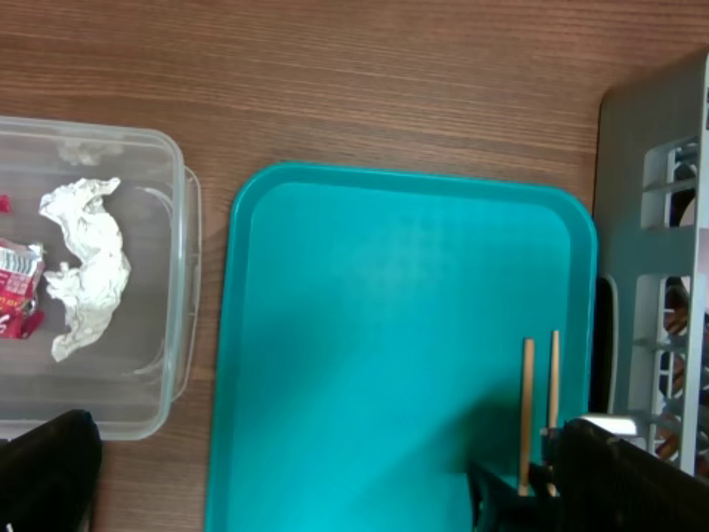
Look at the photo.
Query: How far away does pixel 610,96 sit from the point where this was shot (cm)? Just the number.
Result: 42.4
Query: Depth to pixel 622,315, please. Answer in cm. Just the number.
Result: 38.8
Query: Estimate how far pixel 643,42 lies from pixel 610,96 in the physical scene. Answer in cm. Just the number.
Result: 7.0
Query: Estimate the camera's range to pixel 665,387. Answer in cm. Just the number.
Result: 36.2
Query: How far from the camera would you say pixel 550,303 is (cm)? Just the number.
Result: 42.0
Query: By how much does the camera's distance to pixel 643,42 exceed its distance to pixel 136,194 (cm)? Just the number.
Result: 7.2
